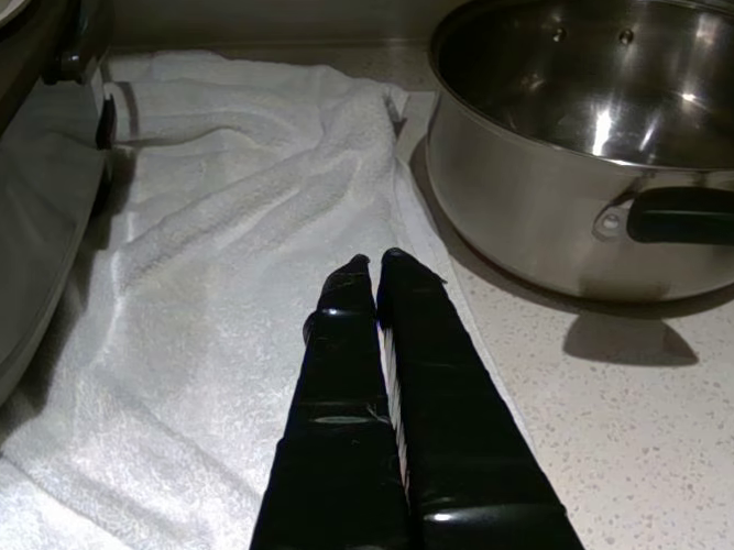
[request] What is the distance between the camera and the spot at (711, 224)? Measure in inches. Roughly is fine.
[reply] 12 in
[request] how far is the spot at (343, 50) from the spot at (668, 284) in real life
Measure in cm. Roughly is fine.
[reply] 37 cm
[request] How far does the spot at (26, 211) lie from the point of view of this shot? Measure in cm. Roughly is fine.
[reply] 32 cm
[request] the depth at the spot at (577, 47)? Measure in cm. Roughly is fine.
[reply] 54 cm
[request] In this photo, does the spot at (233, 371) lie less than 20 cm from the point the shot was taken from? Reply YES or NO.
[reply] NO
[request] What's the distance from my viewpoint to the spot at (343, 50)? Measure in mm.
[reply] 638 mm
